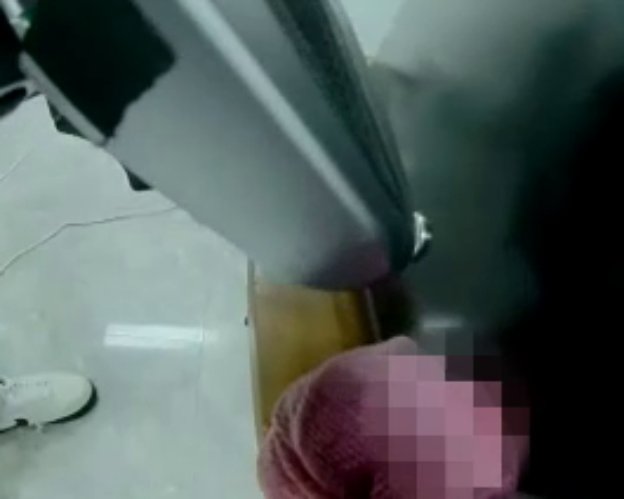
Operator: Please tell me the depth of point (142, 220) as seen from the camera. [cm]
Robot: roughly 131.6 centimetres
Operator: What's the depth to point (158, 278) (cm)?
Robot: roughly 116.9 centimetres
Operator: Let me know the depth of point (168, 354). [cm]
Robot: roughly 100.3 centimetres
